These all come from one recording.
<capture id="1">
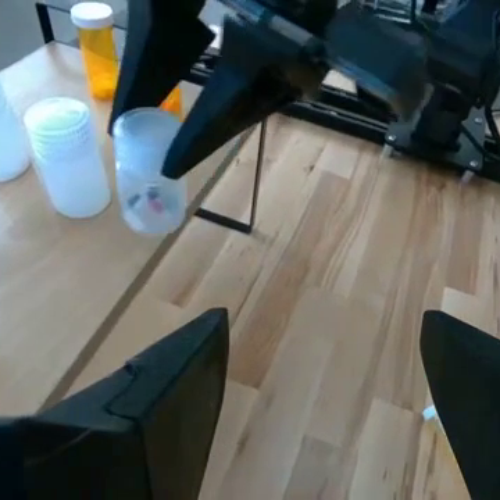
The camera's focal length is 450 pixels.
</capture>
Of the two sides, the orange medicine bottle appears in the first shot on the left.
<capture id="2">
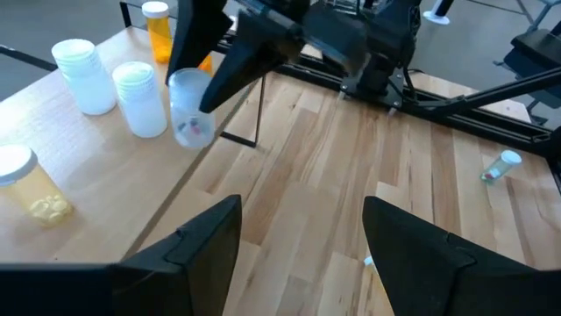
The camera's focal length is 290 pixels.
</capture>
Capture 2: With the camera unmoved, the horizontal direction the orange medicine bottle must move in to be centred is right.
